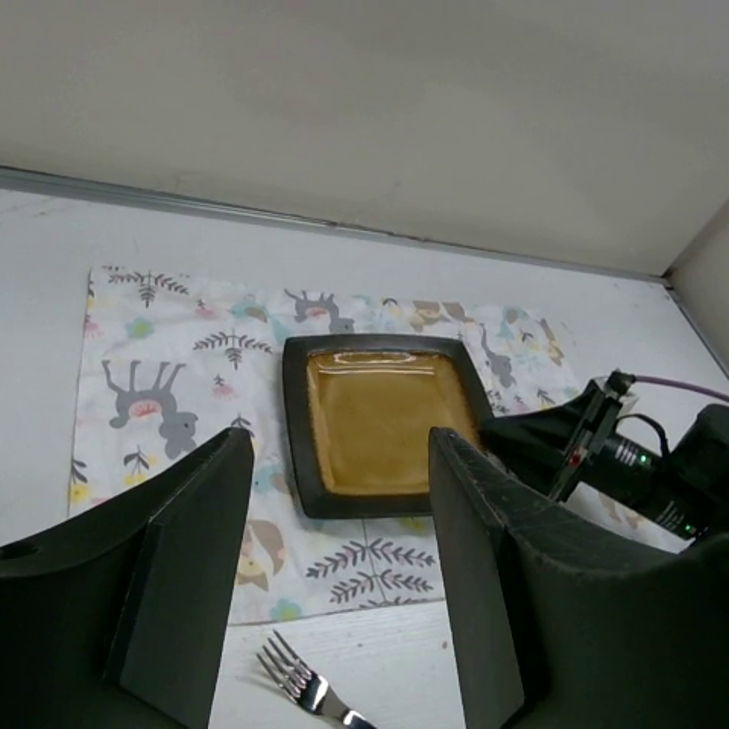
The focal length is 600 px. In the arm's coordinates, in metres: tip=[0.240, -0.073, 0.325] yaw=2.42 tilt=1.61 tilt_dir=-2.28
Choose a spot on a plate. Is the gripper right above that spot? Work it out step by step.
Plate: pixel (394, 419)
Spot straight below the gripper: (192, 711)
Offset right in the image ≈ 0.145 m
Offset up in the image ≈ 0.259 m
Image right, in the arm's axes = (cos(yaw), sin(yaw)) = (cos(2.42), sin(2.42)) = (-0.751, 0.661)
Image up, in the arm's axes = (-sin(yaw), cos(yaw)) = (-0.661, -0.751)
Move = offset right * image right + offset up * image up = 0.145 * (-0.751, 0.661) + 0.259 * (-0.661, -0.751) = (-0.280, -0.099) m
Goal = tip + move = (0.240, -0.073) + (-0.280, -0.099) = (-0.040, -0.172) m
Distance to move = sqrt((-0.280)^2 + (-0.099)^2) = 0.297 m
Lined up (within 0.02 m)? 0.297 >= 0.02, so no
